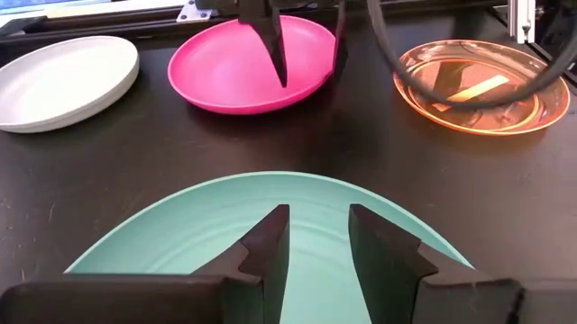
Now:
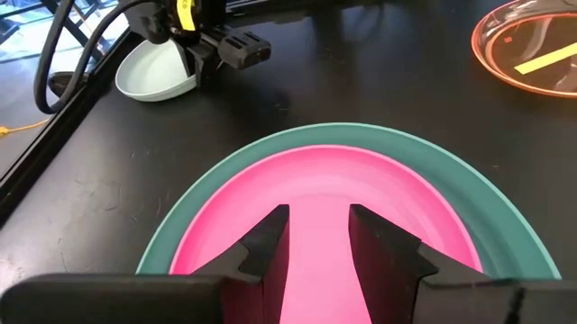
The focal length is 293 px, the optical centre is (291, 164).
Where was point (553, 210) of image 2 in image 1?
[489, 250]
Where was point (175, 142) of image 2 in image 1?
[57, 187]
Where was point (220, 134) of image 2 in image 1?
[121, 175]
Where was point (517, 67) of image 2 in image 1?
[434, 105]
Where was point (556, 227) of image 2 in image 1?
[495, 269]
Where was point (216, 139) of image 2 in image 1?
[116, 181]
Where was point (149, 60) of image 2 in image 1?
[25, 82]
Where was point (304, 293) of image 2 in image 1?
out of view
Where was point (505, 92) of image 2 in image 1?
[428, 128]
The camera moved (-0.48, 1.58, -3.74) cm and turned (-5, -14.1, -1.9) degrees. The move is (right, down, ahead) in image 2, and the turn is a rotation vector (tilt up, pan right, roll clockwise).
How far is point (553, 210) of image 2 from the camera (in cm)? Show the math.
In image 1: (489, 250)
Lens distortion: small
Corrected for the turn = (489, 250) rotated by (5, 14.1, 1.9) degrees = (607, 249)
Shift in x = 607 - 553 = 54 px
Pixels from centre = 607 - 291 = 316 px
Depth = (focal length * move right - pixels from centre * move ahead) / shift = (293 * (-0.48) - 316 * (-3.74)) / 54 = (-140.64 - (-1181.84)) / 54 = 1041.2 / 54 = 19.3 cm
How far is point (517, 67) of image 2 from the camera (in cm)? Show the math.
In image 1: (434, 105)
Lens distortion: small
Corrected for the turn = (434, 105) rotated by (5, 14.1, 1.9) degrees = (546, 72)
Shift in x = 546 - 517 = 29 px
Pixels from centre = 546 - 291 = 255 px
Depth = (focal length * move right - pixels from centre * move ahead) / shift = (293 * (-0.48) - 255 * (-3.74)) / 29 = (-140.64 - (-953.7)) / 29 = 813.06 / 29 = 28.0 cm
